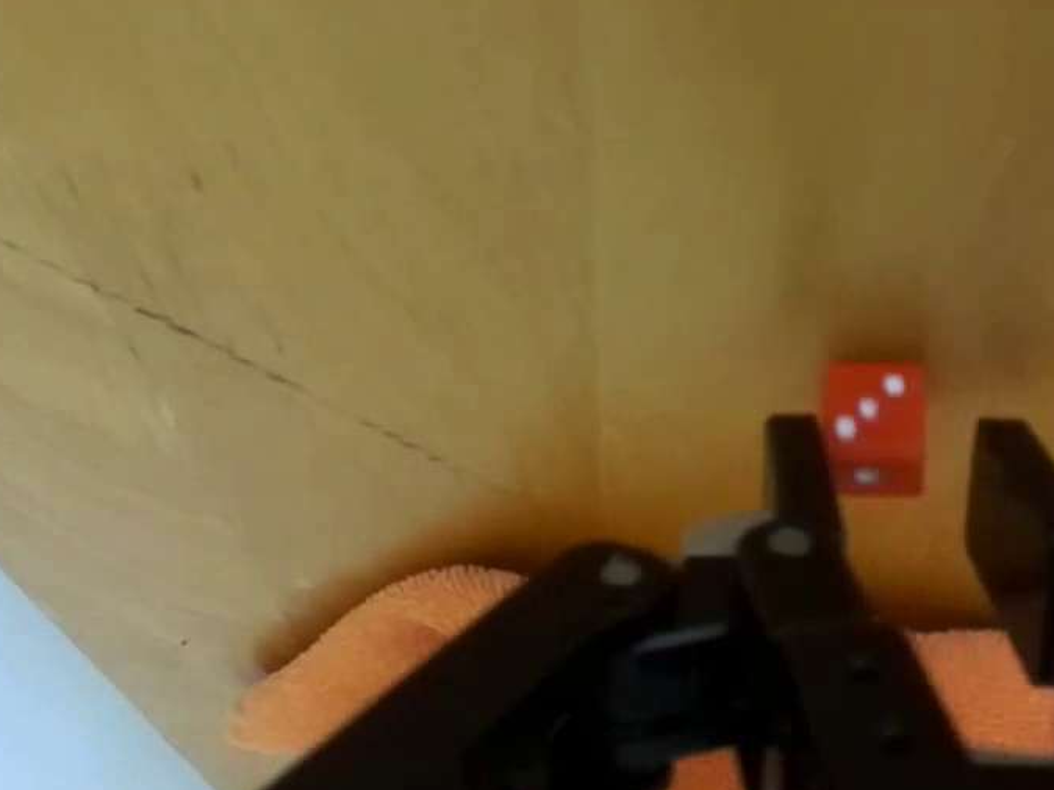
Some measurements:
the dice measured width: 0.015 m
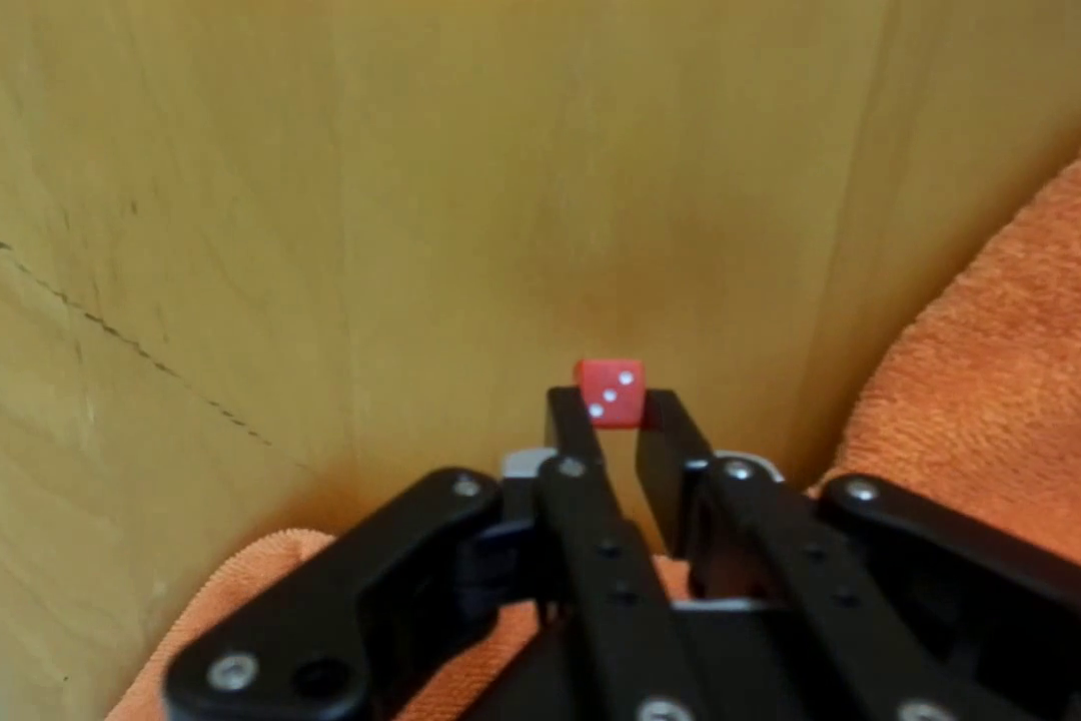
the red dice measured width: 0.015 m
